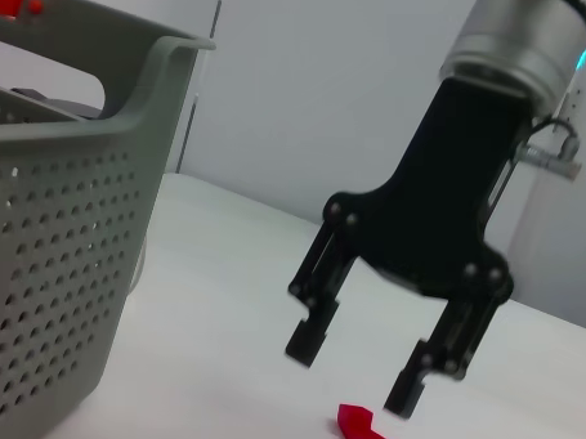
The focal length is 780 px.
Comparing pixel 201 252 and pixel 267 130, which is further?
pixel 267 130

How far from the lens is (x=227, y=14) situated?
0.897 meters

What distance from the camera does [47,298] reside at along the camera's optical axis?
1.041 ft

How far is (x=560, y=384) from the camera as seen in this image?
635mm

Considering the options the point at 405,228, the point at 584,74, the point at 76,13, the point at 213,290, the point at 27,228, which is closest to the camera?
the point at 27,228

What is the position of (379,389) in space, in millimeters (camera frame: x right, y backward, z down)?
(58, -529, 114)

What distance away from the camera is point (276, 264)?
0.714 m

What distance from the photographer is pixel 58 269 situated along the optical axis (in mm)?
318

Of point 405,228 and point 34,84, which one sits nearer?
point 405,228

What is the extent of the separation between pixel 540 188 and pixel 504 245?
0.243ft

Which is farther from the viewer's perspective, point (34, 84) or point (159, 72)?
point (34, 84)

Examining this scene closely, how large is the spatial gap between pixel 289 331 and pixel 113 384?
17.0cm

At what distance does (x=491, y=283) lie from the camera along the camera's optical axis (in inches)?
12.93

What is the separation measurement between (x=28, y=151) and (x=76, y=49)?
17.4cm

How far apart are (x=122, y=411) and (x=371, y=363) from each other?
21.0cm

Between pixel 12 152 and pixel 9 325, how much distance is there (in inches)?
2.95

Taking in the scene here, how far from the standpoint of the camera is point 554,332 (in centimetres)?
75.9

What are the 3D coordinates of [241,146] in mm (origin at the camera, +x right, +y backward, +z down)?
(-61, -921, -87)

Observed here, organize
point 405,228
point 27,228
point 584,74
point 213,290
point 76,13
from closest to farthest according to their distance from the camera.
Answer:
point 27,228 < point 405,228 < point 76,13 < point 213,290 < point 584,74

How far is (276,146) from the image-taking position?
909 millimetres

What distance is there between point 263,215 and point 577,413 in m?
0.400

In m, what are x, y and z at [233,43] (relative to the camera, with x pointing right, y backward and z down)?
(-0.068, -0.901, -0.204)

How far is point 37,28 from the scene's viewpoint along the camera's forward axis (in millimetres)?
434
